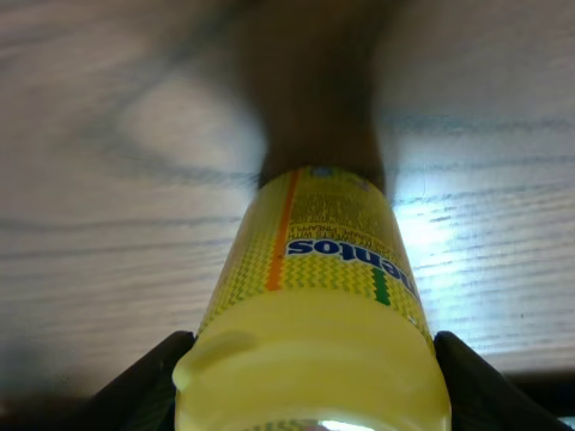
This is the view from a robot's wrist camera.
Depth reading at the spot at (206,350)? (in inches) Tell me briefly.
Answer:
The spot at (206,350) has a depth from the camera of 2.8 in.
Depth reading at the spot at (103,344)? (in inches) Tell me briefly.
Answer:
The spot at (103,344) has a depth from the camera of 8.7 in.
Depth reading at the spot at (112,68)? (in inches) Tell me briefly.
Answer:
The spot at (112,68) has a depth from the camera of 5.6 in.
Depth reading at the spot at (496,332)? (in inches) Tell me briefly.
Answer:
The spot at (496,332) has a depth from the camera of 6.9 in.
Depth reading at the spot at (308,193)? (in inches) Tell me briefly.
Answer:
The spot at (308,193) has a depth from the camera of 4.5 in.
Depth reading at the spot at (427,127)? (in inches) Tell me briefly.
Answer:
The spot at (427,127) has a depth from the camera of 5.3 in.
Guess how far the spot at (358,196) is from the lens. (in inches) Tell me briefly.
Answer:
The spot at (358,196) sits 4.5 in from the camera.
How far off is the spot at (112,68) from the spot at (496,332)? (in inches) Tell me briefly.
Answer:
The Euclidean distance from the spot at (496,332) to the spot at (112,68) measures 7.7 in.
